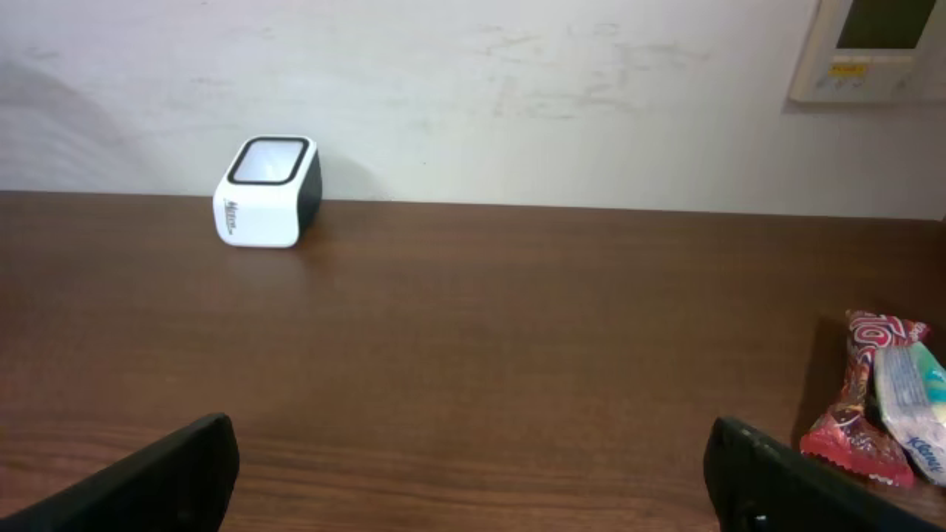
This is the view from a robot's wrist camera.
> How far does the hand have to reach forward to get level with the packet near (846,441)?
[A] 0.134 meters [B] 0.405 meters [C] 0.233 meters [D] 0.703 meters
A
> pointing at the packet near (846,441): required horizontal and vertical move
[A] 0.214 meters to the right; 0.133 meters up [B] 0.214 meters to the left; 0.133 meters down [C] 0.214 meters to the right; 0.133 meters down [D] 0.214 meters to the left; 0.133 meters up
C
